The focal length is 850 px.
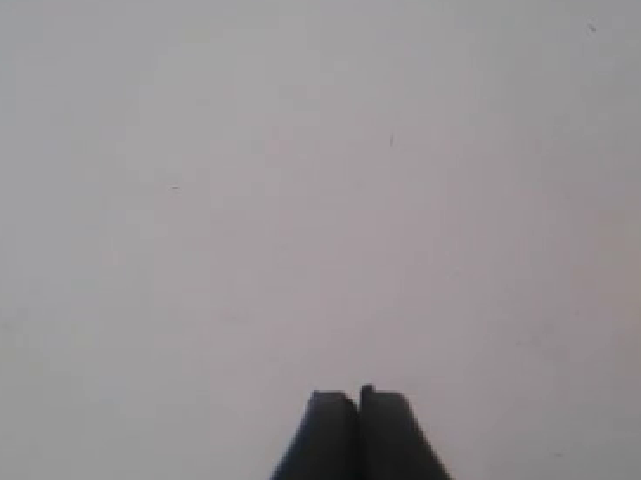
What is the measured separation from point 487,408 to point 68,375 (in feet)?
0.417

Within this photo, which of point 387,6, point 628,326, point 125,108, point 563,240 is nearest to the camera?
point 628,326

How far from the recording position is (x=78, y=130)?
13.69 inches

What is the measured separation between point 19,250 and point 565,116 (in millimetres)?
216

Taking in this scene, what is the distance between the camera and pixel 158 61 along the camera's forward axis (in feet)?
1.248

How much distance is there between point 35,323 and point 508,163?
0.591 feet

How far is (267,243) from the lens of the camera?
0.301 meters

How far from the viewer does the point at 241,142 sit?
0.340 meters

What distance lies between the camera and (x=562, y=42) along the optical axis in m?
0.383

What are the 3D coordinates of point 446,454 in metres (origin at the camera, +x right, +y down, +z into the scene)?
(0.036, 0.061, 0.241)

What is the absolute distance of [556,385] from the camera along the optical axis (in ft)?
0.841

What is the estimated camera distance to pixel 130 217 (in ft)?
1.023

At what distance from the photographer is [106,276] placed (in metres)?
0.292

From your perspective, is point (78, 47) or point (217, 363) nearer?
point (217, 363)

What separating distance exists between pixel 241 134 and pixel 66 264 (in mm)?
89

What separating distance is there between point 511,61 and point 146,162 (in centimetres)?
16.5

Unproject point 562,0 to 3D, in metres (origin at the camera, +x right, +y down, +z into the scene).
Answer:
(0.116, -0.115, 0.407)

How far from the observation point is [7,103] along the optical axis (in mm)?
362

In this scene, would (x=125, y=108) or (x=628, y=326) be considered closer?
(x=628, y=326)

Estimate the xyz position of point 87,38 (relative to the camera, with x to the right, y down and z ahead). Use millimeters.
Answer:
(-107, -92, 395)

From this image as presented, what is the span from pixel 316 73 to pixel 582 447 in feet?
0.655

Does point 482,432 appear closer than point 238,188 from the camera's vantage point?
Yes

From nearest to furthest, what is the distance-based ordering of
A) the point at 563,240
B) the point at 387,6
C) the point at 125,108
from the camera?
the point at 563,240
the point at 125,108
the point at 387,6
